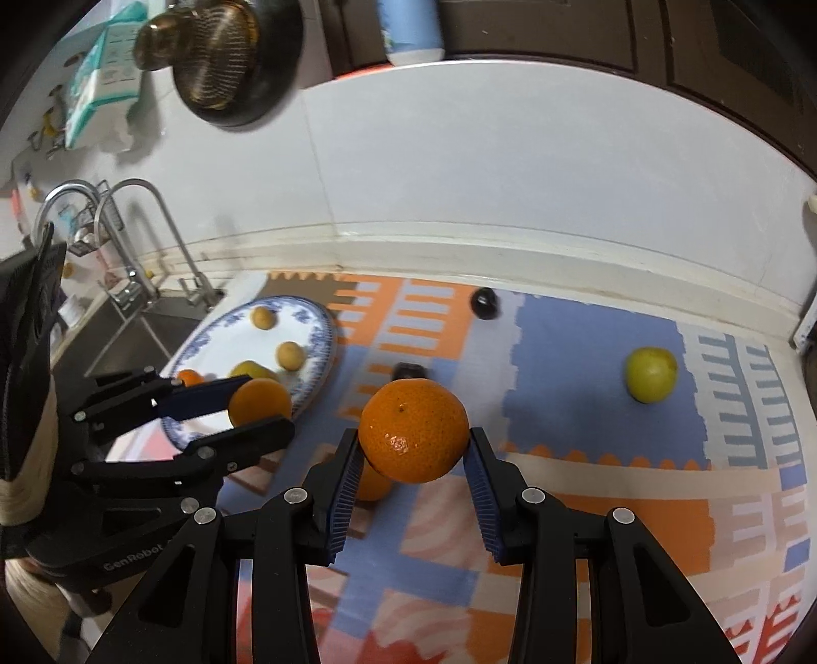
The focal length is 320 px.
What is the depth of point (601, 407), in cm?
21.9
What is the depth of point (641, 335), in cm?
25.9
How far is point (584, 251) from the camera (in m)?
0.294
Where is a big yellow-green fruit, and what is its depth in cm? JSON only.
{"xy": [651, 370], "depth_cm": 19.0}
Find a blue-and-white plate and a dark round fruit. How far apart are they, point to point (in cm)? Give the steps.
Blue-and-white plate: pixel (231, 339), depth ≈ 33.2 cm
Dark round fruit: pixel (483, 301), depth ≈ 28.9 cm
Gap across the image ≈ 28.6 cm
Depth gap = 33.2 - 28.9 = 4.3 cm
Straight-line distance = sqrt(gap across the image^2 + depth gap^2) = sqrt(28.6^2 + 4.3^2) = 28.9 cm
